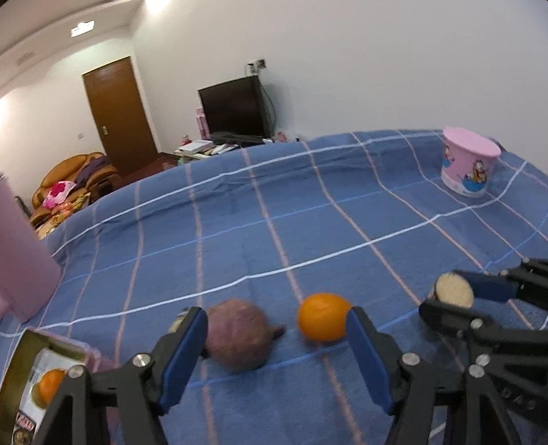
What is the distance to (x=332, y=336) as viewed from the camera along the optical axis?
0.491 ft

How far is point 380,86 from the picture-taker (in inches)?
36.95

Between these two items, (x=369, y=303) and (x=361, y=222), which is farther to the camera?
(x=361, y=222)

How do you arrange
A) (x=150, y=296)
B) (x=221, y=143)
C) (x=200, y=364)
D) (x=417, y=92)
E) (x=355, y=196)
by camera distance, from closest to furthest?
(x=200, y=364), (x=150, y=296), (x=355, y=196), (x=417, y=92), (x=221, y=143)

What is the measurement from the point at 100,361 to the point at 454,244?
0.344m

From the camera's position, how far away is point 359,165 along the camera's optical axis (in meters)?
0.345

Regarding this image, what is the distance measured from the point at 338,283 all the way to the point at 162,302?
17.0 centimetres

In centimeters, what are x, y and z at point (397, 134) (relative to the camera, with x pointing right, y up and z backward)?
(21.1, 15.7, -36.5)

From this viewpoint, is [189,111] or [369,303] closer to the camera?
[369,303]

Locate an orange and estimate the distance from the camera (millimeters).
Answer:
(322, 316), 150 millimeters

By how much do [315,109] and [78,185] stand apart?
297.2cm

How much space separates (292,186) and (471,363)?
0.296m

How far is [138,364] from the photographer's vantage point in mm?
63

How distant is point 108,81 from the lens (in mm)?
2836

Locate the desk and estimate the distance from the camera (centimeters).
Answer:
(322, 214), 29.6 centimeters

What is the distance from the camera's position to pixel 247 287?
21.9 cm

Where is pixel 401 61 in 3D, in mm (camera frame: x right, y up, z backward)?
(539, 718, -782)

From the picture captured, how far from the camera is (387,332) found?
155 mm

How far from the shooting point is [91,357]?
11.9 cm
